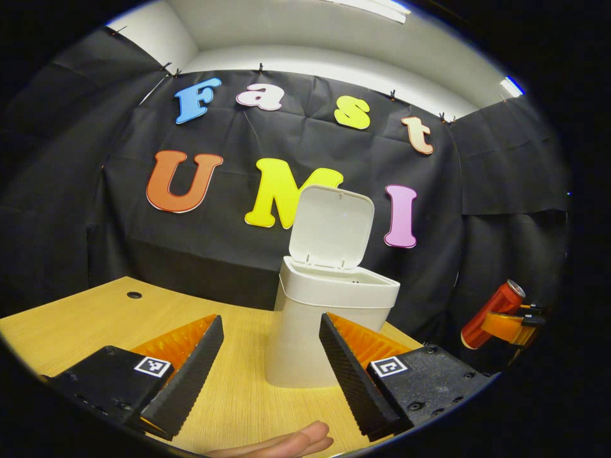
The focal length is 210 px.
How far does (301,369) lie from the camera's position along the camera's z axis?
0.258 meters

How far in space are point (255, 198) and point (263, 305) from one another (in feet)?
1.393

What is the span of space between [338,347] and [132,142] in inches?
36.78

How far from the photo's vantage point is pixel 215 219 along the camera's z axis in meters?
0.635

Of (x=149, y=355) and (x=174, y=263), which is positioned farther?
(x=174, y=263)

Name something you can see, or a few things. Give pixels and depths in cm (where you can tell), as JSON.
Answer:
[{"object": "can", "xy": [492, 305]}, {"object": "bin", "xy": [300, 340], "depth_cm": 25.3}]

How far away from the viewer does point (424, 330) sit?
698mm

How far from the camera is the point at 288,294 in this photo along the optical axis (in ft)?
0.850

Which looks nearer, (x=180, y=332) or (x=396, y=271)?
(x=180, y=332)

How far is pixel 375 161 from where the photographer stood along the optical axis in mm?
814

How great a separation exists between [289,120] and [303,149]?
0.578 ft

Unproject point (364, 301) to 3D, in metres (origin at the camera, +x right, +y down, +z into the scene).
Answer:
(0.084, 0.113, 0.258)

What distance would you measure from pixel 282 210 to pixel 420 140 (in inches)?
32.80

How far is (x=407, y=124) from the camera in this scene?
0.843 m

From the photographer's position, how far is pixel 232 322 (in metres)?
0.498

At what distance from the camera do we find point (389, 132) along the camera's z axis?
834mm

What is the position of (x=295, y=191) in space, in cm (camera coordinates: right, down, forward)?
(-3.3, -15.4, 71.7)

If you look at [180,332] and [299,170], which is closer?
[180,332]
